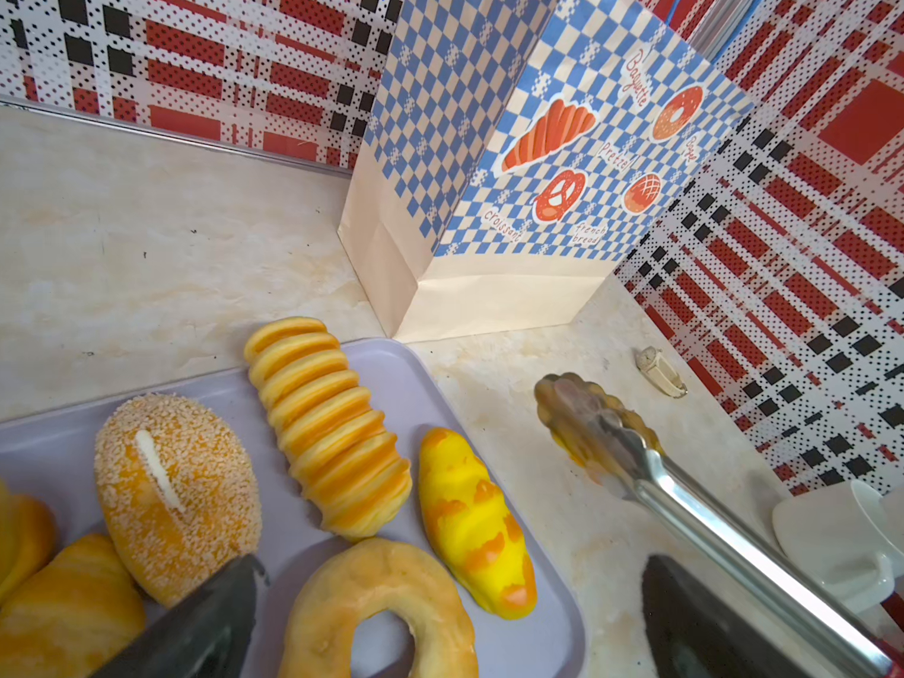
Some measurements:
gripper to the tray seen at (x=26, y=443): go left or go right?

left

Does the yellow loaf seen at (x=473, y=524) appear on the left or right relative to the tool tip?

right

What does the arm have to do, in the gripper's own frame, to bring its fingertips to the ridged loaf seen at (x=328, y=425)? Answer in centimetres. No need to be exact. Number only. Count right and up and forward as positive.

-7, -6, 14

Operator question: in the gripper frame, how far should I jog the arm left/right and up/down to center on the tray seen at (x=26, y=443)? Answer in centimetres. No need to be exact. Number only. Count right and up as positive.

-22, -5

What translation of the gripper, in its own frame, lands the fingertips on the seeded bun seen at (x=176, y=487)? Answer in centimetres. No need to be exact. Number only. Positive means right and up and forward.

-12, -4, 8

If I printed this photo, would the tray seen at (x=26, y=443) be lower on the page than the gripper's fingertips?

Nope

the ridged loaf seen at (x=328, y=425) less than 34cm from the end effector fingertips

Yep

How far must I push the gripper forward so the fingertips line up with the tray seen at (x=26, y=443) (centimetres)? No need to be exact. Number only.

11

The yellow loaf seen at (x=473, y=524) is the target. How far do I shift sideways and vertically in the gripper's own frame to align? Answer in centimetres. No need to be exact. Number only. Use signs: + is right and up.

2, -12

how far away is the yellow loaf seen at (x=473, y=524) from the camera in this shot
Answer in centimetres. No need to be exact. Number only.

25

